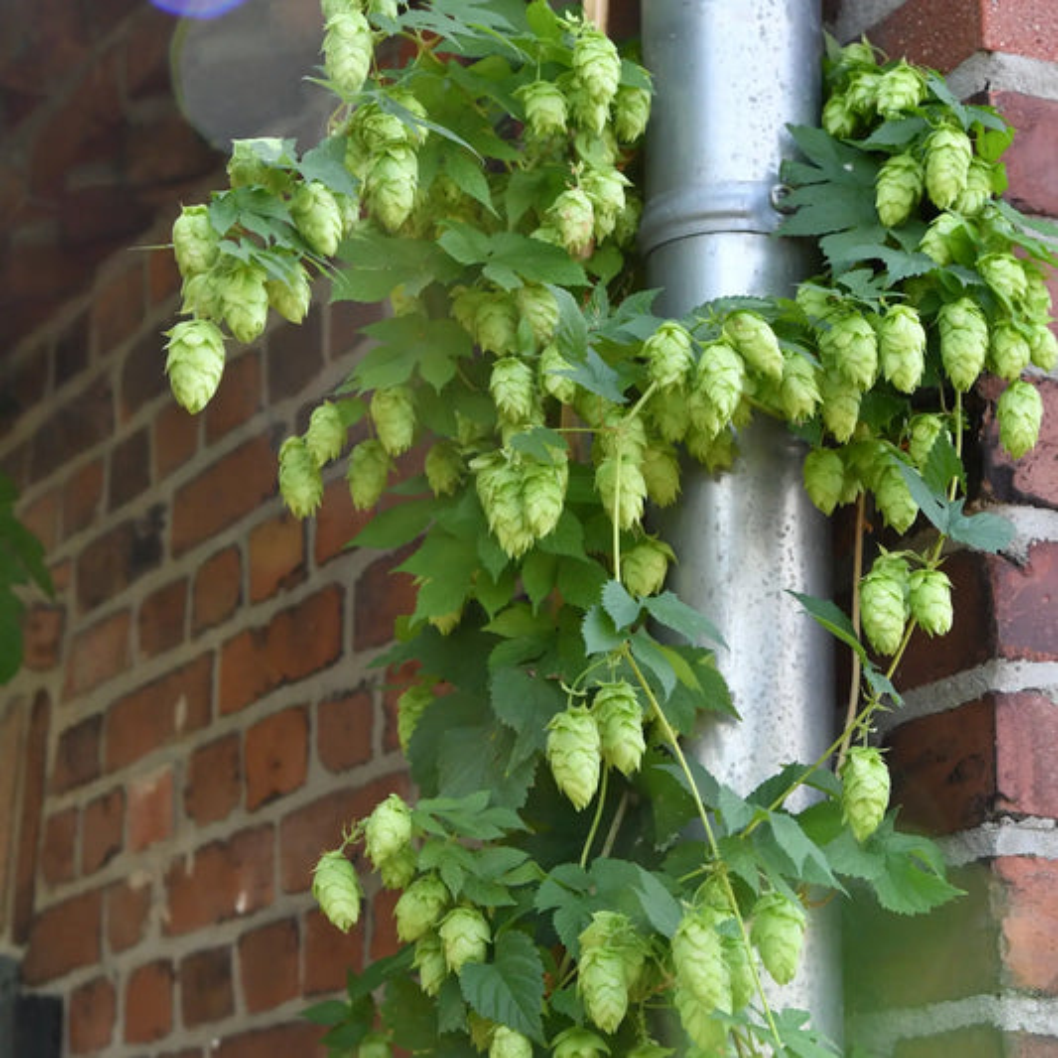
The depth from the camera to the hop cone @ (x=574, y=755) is 1.30 m.
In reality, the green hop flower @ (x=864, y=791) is 0.02 m wide.
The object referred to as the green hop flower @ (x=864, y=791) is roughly 0.04 m long.
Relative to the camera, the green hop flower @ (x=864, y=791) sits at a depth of 1.30 m.
